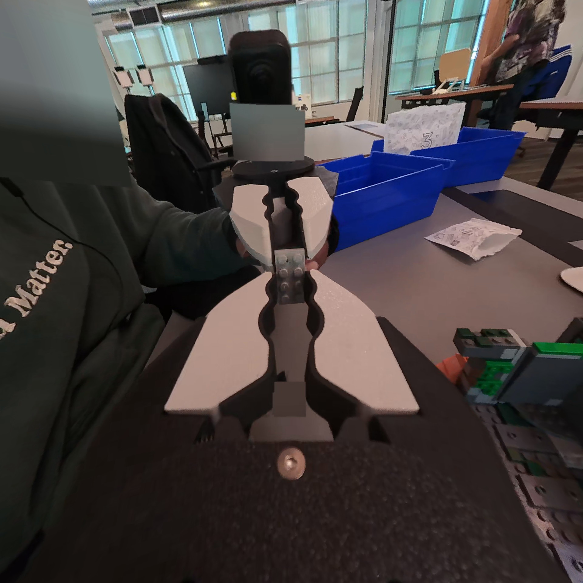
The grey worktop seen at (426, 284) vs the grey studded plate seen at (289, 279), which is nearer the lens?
The grey studded plate.
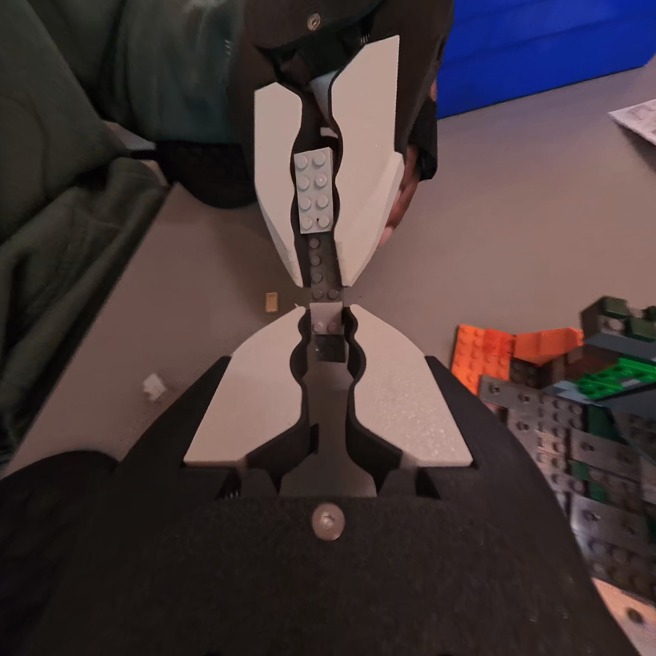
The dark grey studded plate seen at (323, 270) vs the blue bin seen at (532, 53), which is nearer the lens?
The dark grey studded plate.
